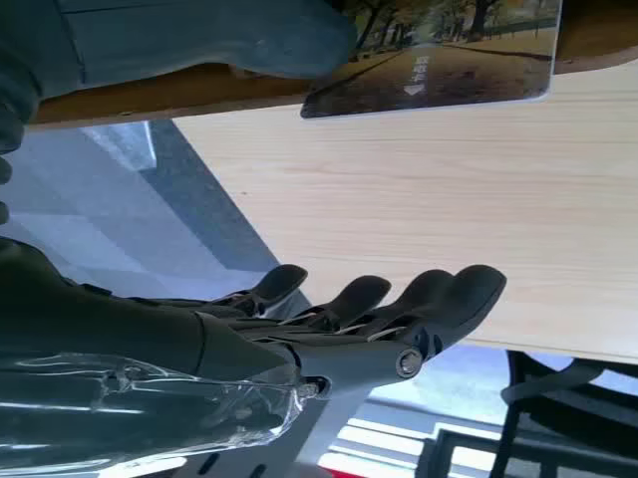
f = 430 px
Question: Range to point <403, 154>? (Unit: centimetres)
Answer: 29.2 centimetres or so.

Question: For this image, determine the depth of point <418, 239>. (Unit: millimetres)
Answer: Around 351 millimetres.

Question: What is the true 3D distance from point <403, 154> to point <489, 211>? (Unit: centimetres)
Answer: It's about 8.1 centimetres.

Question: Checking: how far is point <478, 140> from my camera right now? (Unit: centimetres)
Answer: I'd estimate 26.8 centimetres.

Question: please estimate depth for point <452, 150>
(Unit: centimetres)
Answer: 27.9 centimetres, roughly.

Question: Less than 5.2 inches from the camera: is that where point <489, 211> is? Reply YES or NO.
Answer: NO

